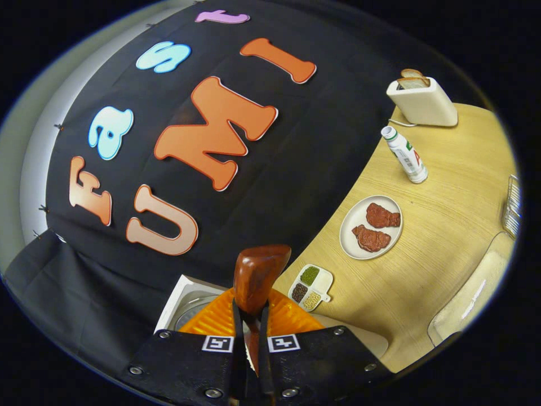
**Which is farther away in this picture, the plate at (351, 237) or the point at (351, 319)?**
the plate at (351, 237)

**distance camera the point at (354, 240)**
490 mm

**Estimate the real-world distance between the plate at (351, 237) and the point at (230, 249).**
486 mm

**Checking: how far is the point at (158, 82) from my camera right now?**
403 mm

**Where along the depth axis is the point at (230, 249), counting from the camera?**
726 mm

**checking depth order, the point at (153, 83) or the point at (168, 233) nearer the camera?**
the point at (153, 83)

